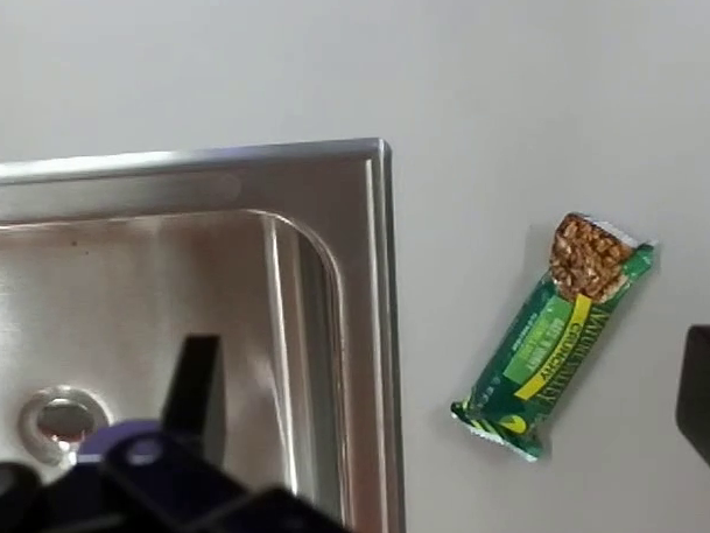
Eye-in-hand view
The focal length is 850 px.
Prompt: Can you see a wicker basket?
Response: Nope

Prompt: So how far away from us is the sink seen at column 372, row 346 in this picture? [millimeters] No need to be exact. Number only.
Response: 482

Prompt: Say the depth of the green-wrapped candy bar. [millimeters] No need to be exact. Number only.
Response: 456

